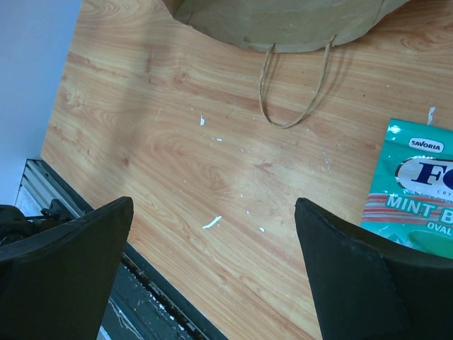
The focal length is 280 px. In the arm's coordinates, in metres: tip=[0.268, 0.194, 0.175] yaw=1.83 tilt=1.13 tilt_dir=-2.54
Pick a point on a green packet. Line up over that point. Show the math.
Green packet: at (408, 210)
Going straight down, the gripper lands at: (308, 207)
Gap right in the picture ≈ 0.086 m
Gap up in the picture ≈ -0.003 m
Picture right, in the arm's axes = (cos(yaw), sin(yaw)) = (cos(1.83), sin(1.83)) = (-0.256, 0.967)
Picture up, in the arm's axes = (-sin(yaw), cos(yaw)) = (-0.967, -0.256)
Move = gap right · picture right + gap up · picture up = 0.086 · (-0.256, 0.967) + (-0.003) · (-0.967, -0.256) = (-0.019, 0.084) m
Target = tip + move = (0.268, 0.194) + (-0.019, 0.084) = (0.249, 0.278) m
Length of the move = √((-0.019)² + 0.084²) = 0.086 m
Lined up before the move (within 0.02 m)? 0.086 ≥ 0.02, so no
